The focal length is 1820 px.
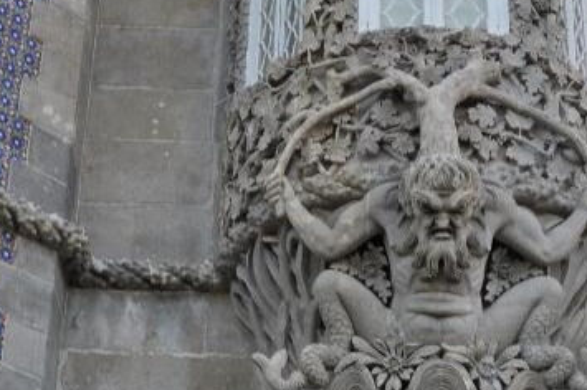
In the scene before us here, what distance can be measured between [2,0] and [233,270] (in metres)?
2.35

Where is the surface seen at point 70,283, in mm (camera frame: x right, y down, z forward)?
(-1378, 548, 11386)

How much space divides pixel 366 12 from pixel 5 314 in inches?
118

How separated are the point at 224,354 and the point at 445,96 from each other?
208 cm

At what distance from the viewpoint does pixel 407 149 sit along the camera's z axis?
35.8 ft

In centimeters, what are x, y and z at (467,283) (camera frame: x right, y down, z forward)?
(100, 51, 1041)

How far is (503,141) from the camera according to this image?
36.1 feet

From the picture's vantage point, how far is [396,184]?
10719mm

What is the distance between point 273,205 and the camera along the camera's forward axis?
35.9 ft

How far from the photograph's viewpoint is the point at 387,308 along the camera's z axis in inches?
414

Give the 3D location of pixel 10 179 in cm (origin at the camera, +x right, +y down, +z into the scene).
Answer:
(-171, -9, 1118)

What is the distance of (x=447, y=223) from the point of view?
10.3m

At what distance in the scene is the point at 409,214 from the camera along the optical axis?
34.4ft

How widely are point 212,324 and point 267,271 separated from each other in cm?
54

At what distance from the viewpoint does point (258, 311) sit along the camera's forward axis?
11041mm

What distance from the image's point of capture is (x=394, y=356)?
403 inches

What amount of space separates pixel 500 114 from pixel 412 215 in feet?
3.58

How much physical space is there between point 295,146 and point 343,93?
48cm
